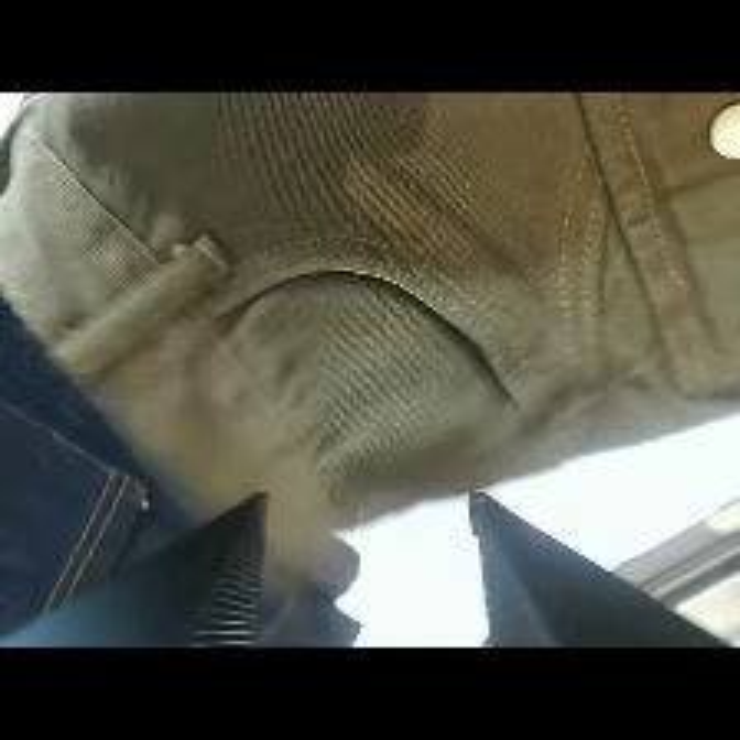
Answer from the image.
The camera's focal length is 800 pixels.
As far as I can tell, the surface at <728, 569> is 34.5 centimeters from the camera.
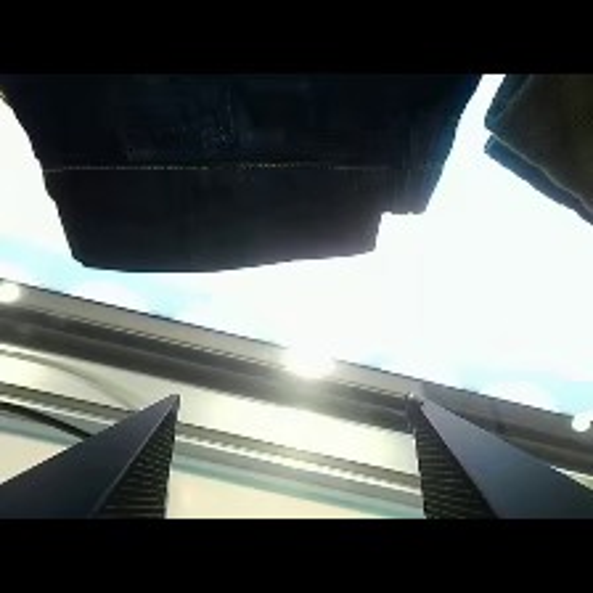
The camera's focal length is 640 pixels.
As far as I can tell, the surface at <131, 99> is 21.7 centimeters from the camera.
